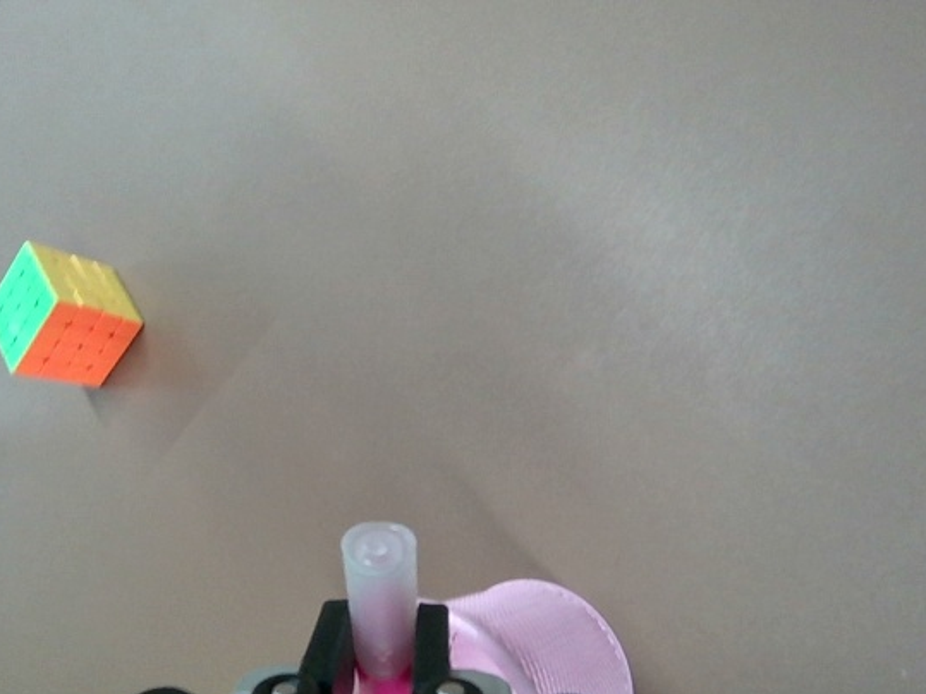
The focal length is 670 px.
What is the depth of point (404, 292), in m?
0.327
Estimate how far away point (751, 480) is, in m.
0.242
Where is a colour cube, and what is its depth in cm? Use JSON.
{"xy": [64, 318], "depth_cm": 39.3}
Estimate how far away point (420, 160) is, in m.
0.330
